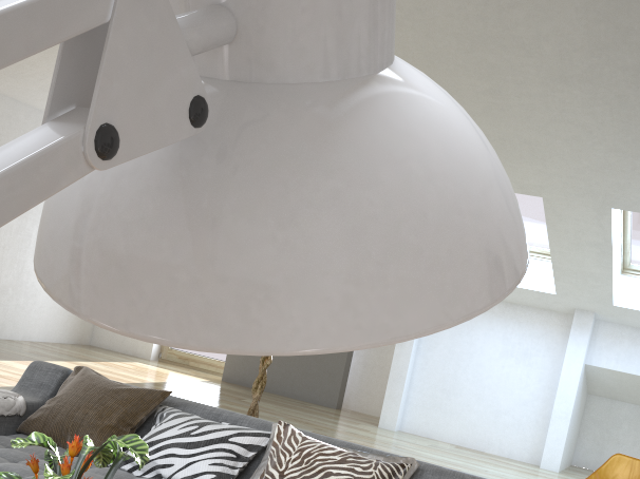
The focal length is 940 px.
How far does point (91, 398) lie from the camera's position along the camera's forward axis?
3.88m

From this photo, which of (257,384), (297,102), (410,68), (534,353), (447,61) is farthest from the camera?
(534,353)

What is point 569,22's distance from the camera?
6.08 metres

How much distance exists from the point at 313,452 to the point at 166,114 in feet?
10.5

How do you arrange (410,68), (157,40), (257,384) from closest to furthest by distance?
(157,40)
(410,68)
(257,384)

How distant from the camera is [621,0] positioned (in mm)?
5759

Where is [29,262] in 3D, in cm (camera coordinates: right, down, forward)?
(-355, 30, 1182)

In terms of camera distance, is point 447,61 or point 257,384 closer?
point 257,384

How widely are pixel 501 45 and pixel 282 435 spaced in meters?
3.90

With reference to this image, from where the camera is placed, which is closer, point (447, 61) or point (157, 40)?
point (157, 40)

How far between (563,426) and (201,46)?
9784 mm

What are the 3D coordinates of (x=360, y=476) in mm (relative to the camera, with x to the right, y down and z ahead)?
(141, 835, 3241)

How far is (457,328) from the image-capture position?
10256mm

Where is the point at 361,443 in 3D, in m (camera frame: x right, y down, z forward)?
(0.39, 1.92, 8.68)

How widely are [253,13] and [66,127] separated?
0.07 meters

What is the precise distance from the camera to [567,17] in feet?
19.9

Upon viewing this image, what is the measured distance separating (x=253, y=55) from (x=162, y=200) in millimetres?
46

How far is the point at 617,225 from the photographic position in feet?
27.2

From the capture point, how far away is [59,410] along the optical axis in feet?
12.8

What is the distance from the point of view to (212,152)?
25 centimetres

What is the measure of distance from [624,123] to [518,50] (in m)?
0.98

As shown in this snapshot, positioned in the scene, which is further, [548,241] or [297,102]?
[548,241]

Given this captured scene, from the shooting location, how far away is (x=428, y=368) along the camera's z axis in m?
10.3
